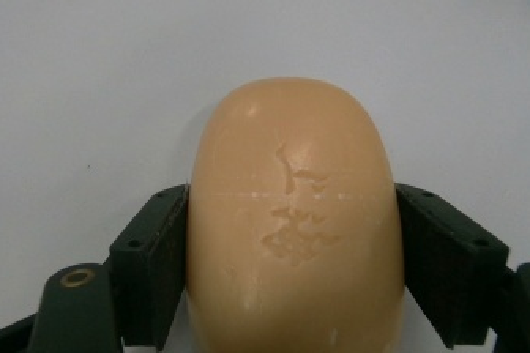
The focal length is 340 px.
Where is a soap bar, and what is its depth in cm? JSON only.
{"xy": [295, 263], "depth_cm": 6.9}
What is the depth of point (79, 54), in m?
0.132
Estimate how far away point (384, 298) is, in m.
0.072
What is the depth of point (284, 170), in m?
0.076
